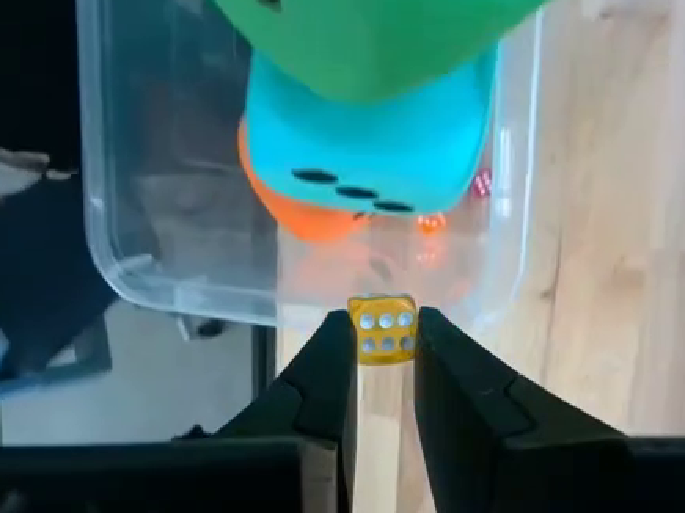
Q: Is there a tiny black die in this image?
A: No.
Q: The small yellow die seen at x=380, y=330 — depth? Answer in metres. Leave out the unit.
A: 0.105
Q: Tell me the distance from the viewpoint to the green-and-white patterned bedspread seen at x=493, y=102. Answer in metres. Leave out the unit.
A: Can't see any green-and-white patterned bedspread.
